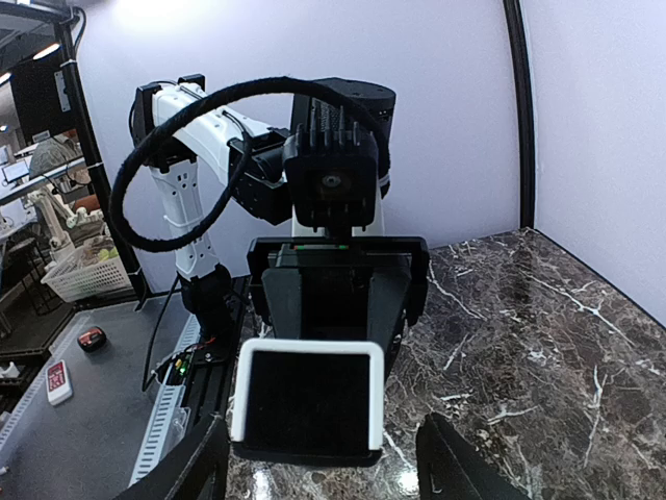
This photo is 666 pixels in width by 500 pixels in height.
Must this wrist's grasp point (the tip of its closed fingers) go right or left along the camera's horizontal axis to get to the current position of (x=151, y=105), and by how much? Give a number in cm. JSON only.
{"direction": "left", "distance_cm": 21.2}

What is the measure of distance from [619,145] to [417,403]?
560 mm

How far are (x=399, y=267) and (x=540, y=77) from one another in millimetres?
760

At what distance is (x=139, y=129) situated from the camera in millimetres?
407

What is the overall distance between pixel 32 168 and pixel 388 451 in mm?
1073

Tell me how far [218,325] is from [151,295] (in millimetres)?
329

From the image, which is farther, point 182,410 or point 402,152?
point 402,152

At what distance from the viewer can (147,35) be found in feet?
1.968

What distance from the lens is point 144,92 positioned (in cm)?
36.6

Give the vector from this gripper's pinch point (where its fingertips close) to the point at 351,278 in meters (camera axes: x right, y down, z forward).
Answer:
(0.014, -0.038, 0.091)

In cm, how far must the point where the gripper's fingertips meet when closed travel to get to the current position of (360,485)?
32.1

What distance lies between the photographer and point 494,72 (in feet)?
2.282

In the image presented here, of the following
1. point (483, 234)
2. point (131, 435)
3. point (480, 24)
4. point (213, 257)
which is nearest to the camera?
point (131, 435)

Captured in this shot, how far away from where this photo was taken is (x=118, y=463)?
38.7 centimetres

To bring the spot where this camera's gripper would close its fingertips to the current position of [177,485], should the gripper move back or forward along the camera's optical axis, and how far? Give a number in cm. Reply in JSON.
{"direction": "back", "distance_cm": 3.6}

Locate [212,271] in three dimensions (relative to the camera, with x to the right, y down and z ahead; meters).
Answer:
(-0.192, 0.035, 0.598)

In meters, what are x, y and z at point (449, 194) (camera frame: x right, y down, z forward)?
(0.298, -0.134, 0.804)

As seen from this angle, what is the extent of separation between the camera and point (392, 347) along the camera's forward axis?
6.40 inches

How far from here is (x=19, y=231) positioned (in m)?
2.531

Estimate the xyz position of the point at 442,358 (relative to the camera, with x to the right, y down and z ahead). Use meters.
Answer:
(0.176, 0.158, 0.488)

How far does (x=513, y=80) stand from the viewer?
70.6 centimetres

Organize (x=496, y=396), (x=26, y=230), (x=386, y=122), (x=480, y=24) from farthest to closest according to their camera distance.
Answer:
(x=26, y=230) > (x=480, y=24) > (x=496, y=396) > (x=386, y=122)

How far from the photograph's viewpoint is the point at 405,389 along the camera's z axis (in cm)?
45.5

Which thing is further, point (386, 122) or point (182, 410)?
point (182, 410)

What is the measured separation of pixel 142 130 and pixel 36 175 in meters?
0.674

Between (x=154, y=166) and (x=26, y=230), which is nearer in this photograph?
(x=154, y=166)

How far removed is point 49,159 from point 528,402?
46.57 inches
